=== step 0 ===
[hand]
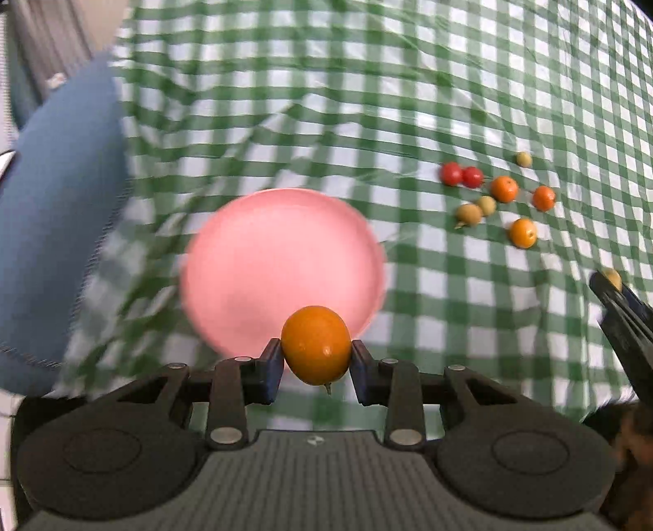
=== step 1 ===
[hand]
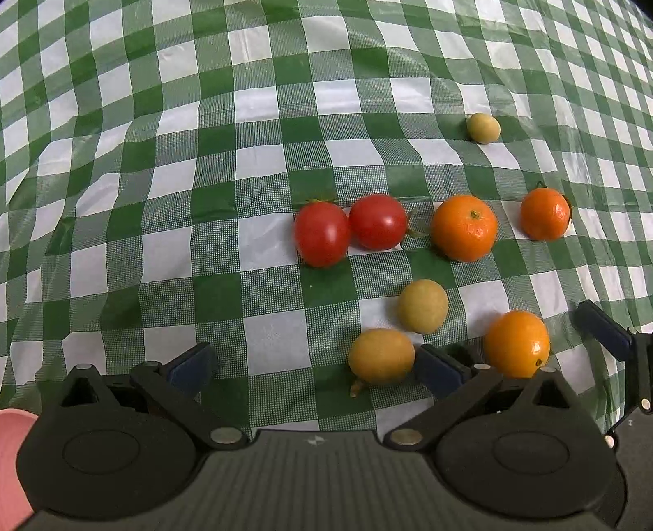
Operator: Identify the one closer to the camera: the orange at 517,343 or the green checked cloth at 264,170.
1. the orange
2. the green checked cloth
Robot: 1. the orange
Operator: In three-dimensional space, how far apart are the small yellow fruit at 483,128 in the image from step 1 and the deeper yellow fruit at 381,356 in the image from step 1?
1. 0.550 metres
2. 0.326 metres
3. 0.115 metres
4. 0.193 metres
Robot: 4. 0.193 metres
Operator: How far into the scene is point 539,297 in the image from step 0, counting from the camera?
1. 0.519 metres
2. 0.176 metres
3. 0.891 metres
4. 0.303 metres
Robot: 4. 0.303 metres
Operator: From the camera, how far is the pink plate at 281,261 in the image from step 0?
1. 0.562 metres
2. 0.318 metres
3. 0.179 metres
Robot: 2. 0.318 metres
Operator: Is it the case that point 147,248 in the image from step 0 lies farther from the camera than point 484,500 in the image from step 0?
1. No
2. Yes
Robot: 2. Yes
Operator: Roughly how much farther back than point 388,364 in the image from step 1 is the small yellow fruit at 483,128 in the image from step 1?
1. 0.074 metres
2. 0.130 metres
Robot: 1. 0.074 metres
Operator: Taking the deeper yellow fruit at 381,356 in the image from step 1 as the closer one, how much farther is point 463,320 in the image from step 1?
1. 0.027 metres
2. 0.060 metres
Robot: 1. 0.027 metres
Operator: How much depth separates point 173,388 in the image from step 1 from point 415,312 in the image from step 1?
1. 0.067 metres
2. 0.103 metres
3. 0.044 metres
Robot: 1. 0.067 metres
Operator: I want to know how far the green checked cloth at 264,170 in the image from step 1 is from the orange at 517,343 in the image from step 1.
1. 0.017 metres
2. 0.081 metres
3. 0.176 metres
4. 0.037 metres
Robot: 3. 0.176 metres
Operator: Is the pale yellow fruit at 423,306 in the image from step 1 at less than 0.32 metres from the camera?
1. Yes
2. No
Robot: 1. Yes
